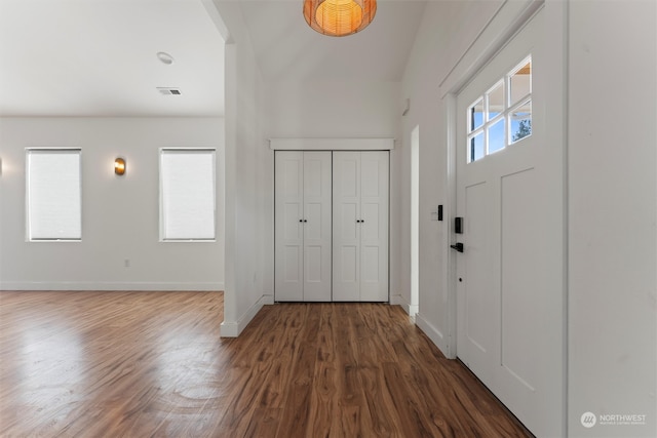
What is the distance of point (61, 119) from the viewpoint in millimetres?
4422

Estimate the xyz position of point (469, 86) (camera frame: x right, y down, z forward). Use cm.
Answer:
(103, -96, 200)

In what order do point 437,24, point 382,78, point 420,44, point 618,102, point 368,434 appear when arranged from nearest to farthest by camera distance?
point 618,102 → point 368,434 → point 437,24 → point 420,44 → point 382,78

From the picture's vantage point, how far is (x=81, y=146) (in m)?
4.43

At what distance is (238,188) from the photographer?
8.96ft

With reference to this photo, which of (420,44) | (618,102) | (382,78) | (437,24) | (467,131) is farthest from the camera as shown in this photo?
(382,78)

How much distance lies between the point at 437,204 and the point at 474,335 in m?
1.06

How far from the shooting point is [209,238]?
14.7ft

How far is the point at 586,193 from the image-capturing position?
3.30ft

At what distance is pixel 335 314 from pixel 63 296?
409cm

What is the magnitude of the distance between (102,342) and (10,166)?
13.7 feet

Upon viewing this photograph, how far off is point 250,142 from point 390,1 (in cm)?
205

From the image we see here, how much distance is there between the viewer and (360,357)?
216cm

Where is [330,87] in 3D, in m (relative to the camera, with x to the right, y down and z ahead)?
(0.02, -1.79, 3.74)

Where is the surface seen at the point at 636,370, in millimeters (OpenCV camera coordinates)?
(955, 470, 851)

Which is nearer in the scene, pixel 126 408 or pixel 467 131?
pixel 126 408

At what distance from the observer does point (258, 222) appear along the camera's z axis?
347 centimetres

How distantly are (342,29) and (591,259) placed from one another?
2.05 meters

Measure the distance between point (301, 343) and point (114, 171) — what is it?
420cm

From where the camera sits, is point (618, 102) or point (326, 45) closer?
point (618, 102)

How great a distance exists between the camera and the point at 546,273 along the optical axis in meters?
1.23

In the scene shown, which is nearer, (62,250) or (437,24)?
(437,24)

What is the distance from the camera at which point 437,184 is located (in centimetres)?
240
